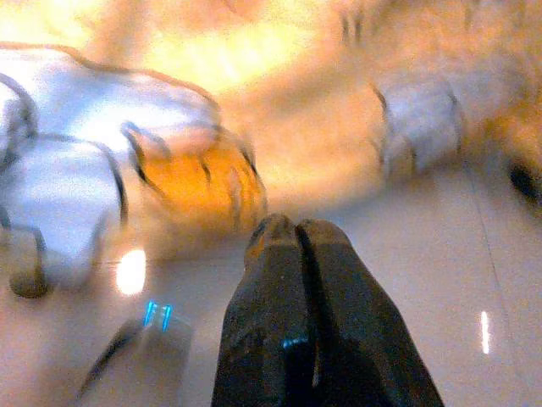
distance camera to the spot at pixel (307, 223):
3.6 inches
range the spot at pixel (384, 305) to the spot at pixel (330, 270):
0.5 inches
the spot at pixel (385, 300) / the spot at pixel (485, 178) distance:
34.1 inches
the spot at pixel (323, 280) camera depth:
2.7 inches
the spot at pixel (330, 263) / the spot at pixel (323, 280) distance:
0.2 inches
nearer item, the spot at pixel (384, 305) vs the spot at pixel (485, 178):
The spot at pixel (384, 305)
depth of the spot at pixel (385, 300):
2.7 inches
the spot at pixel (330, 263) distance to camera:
2.9 inches
